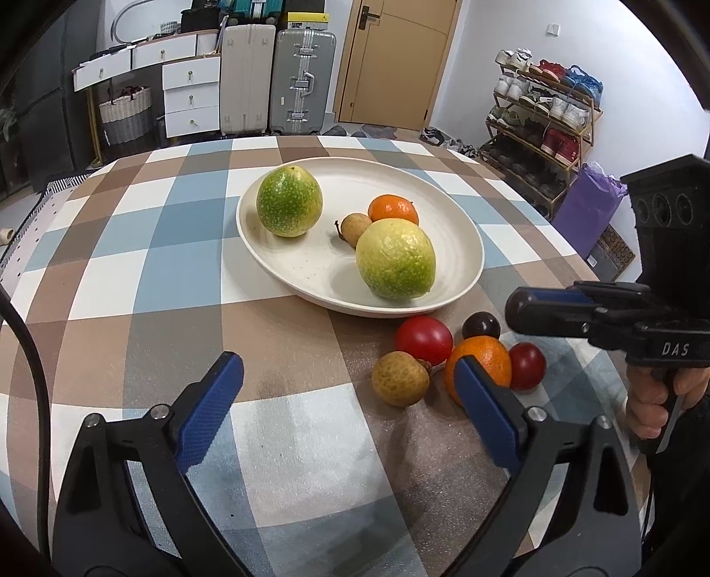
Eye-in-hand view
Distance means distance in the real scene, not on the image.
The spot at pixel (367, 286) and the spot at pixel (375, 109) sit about 2846 millimeters from each other.
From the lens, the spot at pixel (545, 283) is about 262 millimeters away.
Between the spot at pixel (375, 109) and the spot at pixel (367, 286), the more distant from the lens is the spot at pixel (375, 109).
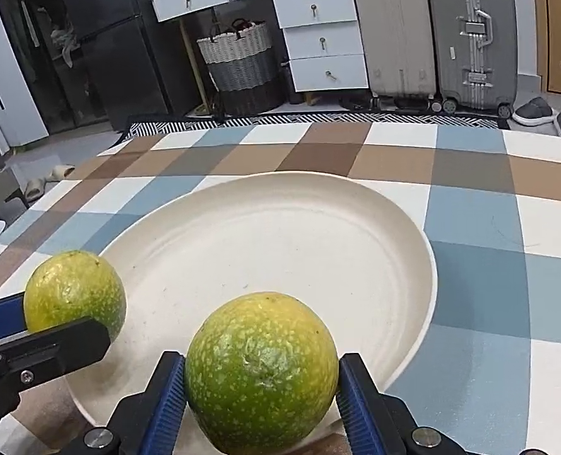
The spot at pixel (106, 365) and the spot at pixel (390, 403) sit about 151 millimeters from each other.
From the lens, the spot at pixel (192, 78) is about 2266 millimeters away.
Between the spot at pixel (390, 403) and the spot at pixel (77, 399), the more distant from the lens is the spot at pixel (77, 399).
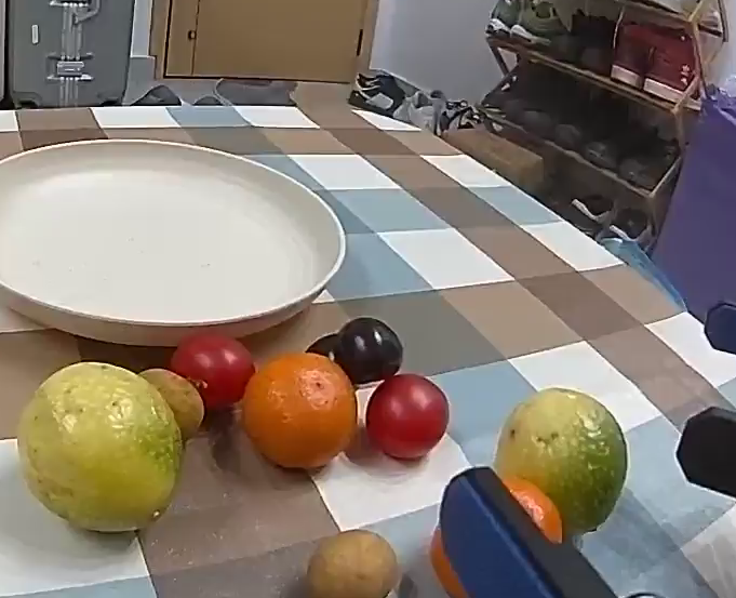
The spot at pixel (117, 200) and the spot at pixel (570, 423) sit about 308 millimeters from each other.
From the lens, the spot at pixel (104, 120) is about 547 millimeters away.
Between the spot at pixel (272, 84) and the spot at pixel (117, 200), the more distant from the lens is the spot at pixel (272, 84).
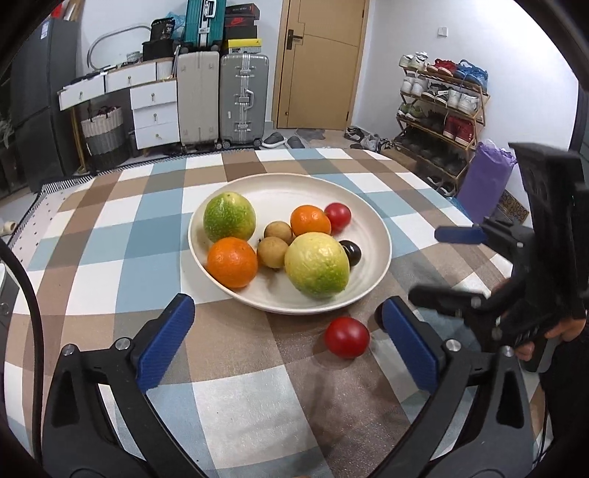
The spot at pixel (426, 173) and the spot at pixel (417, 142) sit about 312 millimeters from each other.
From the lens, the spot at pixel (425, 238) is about 295 millimeters away.
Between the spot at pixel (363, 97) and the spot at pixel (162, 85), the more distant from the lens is the spot at pixel (363, 97).
